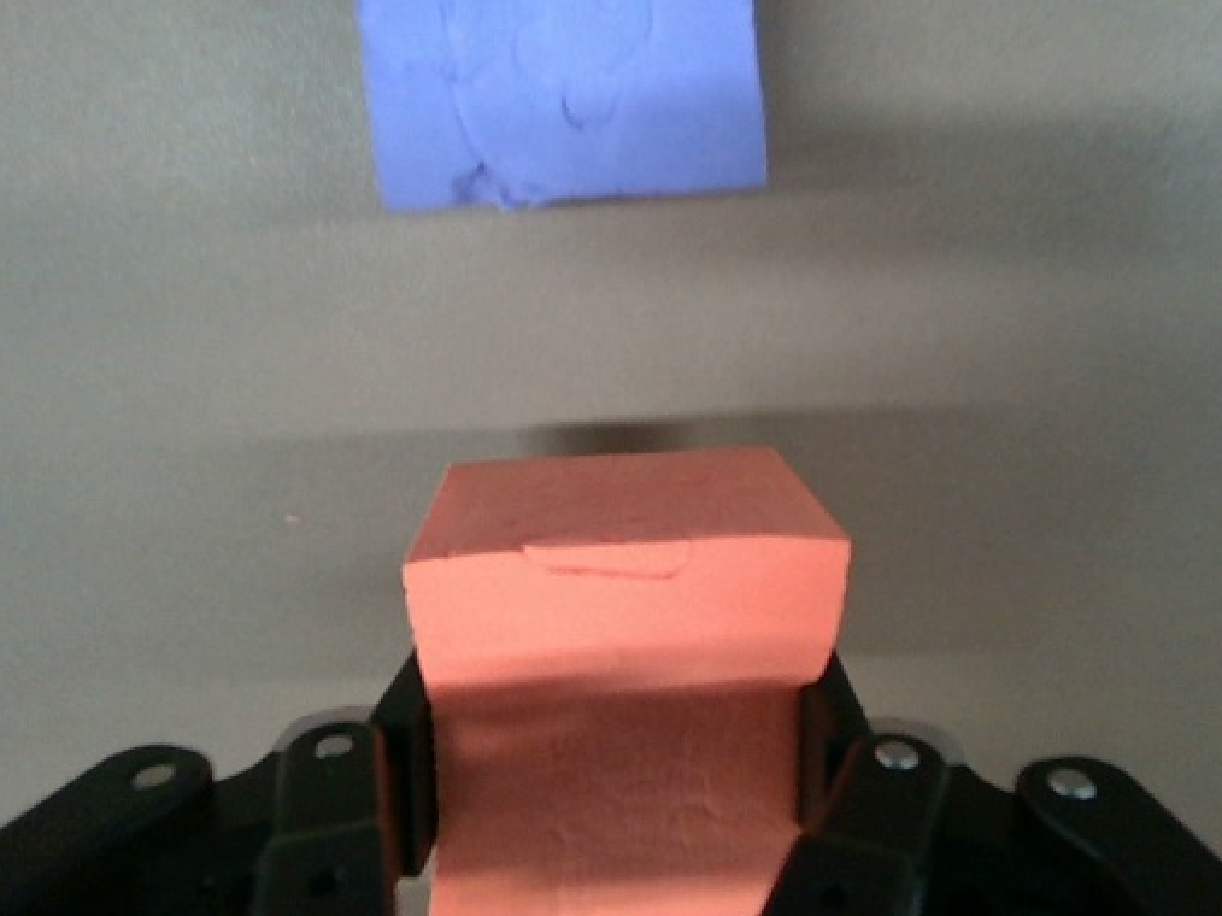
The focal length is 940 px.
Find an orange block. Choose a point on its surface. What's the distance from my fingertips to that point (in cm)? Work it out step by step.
Where the fingertips would meet: pixel (631, 701), depth: about 16.4 cm
Orange block: pixel (625, 615), depth: about 13.0 cm
Ahead = object depth - fingertip depth = 13.0 - 16.4 = -3.4 cm
Right of the fingertips: about 0.1 cm
Down from the fingertips: about -2.5 cm
Total distance = sqrt(ahead^2 + right^2 + down^2) = sqrt((-3.4)^2 + 0.1^2 + (-2.5)^2) = 4.2 cm
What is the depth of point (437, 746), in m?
0.13
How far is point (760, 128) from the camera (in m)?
0.14
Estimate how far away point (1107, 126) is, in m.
0.20
